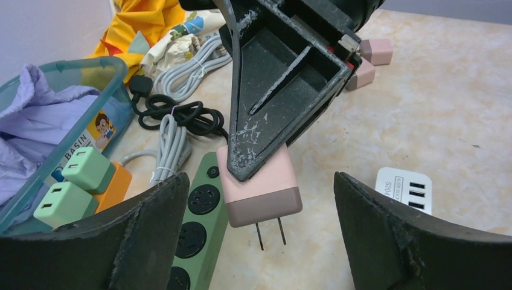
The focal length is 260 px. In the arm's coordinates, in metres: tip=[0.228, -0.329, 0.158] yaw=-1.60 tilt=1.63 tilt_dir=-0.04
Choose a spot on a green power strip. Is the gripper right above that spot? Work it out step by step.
Green power strip: pixel (205, 217)
Spot straight below the gripper: (260, 178)
Offset right in the picture ≈ -0.080 m
Offset up in the picture ≈ 0.043 m, ignoring height (the point only appears below the landing spot because of the viewpoint)
Picture right, in the arm's axes = (cos(yaw), sin(yaw)) = (cos(-1.60), sin(-1.60)) = (-0.029, -1.000)
Picture up, in the arm's axes = (-sin(yaw), cos(yaw)) = (1.000, -0.029)
Move = offset right × picture right + offset up × picture up = -0.080 × (-0.029, -1.000) + 0.043 × (1.000, -0.029) = (0.045, 0.079) m
Goal = tip + move = (0.228, -0.329) + (0.045, 0.079) = (0.273, -0.250) m
Length of the move = √(0.045² + 0.079²) = 0.091 m
Lined up (within 0.02 m)? 0.091 ≥ 0.02, so no
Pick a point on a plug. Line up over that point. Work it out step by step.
Plug: pixel (89, 169)
Spot straight below the gripper: (260, 178)
Offset right in the picture ≈ -0.213 m
Offset up in the picture ≈ 0.094 m
Picture right, in the arm's axes = (cos(yaw), sin(yaw)) = (cos(-1.60), sin(-1.60)) = (-0.029, -1.000)
Picture up, in the arm's axes = (-sin(yaw), cos(yaw)) = (1.000, -0.029)
Move = offset right × picture right + offset up × picture up = -0.213 × (-0.029, -1.000) + 0.094 × (1.000, -0.029) = (0.100, 0.210) m
Goal = tip + move = (0.228, -0.329) + (0.100, 0.210) = (0.328, -0.119) m
Length of the move = √(0.100² + 0.210²) = 0.233 m
Lined up already (within 0.02 m)? 0.233 ≥ 0.02, so no
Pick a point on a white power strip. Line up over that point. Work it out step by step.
White power strip: pixel (404, 185)
Spot straight below the gripper: (260, 178)
Offset right in the picture ≈ 0.117 m
Offset up in the picture ≈ 0.054 m, ignoring height (the point only appears below the landing spot because of the viewpoint)
Picture right, in the arm's axes = (cos(yaw), sin(yaw)) = (cos(-1.60), sin(-1.60)) = (-0.029, -1.000)
Picture up, in the arm's axes = (-sin(yaw), cos(yaw)) = (1.000, -0.029)
Move = offset right × picture right + offset up × picture up = 0.117 × (-0.029, -1.000) + 0.054 × (1.000, -0.029) = (0.051, -0.119) m
Goal = tip + move = (0.228, -0.329) + (0.051, -0.119) = (0.279, -0.448) m
Length of the move = √(0.051² + (-0.119)²) = 0.129 m
Lined up already (within 0.02 m)? 0.129 ≥ 0.02, so no
